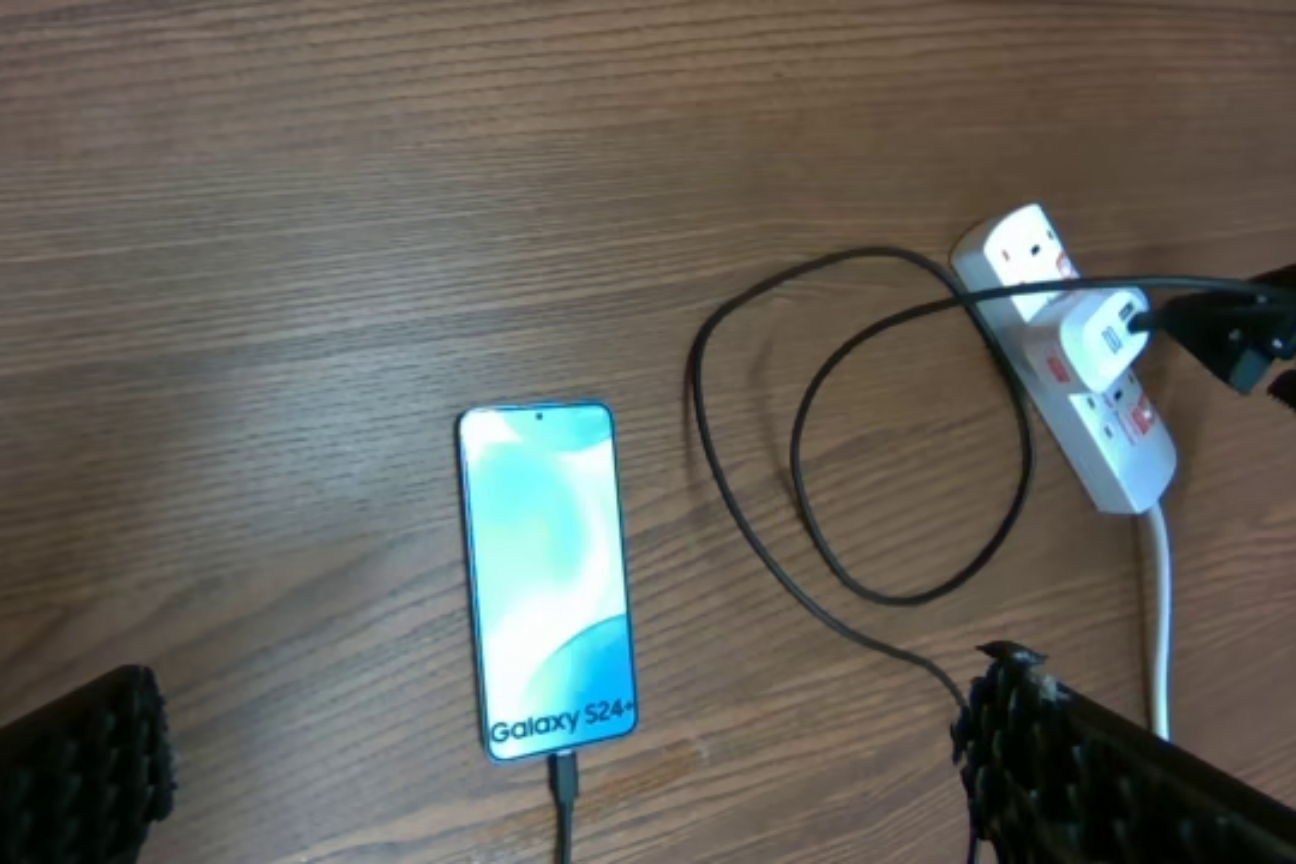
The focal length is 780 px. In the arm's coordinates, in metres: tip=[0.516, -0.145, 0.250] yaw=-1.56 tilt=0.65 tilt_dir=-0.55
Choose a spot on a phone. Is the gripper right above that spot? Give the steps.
Phone: pixel (534, 447)
Where the gripper would land: (316, 559)
Offset right in the picture ~ 0.094 m
Offset up in the picture ~ 0.050 m
Picture right, in the arm's axes = (cos(yaw), sin(yaw)) = (cos(-1.56), sin(-1.56)) = (0.011, -1.000)
Picture up, in the arm's axes = (-sin(yaw), cos(yaw)) = (1.000, 0.011)
Move = offset right * picture right + offset up * picture up = 0.094 * (0.011, -1.000) + 0.050 * (1.000, 0.011) = (0.051, -0.093) m
Goal = tip + move = (0.516, -0.145) + (0.051, -0.093) = (0.567, -0.238) m
Length of the move = sqrt(0.051**2 + (-0.093)**2) = 0.106 m
Lined up (within 0.02 m)? 0.106 >= 0.02, so no
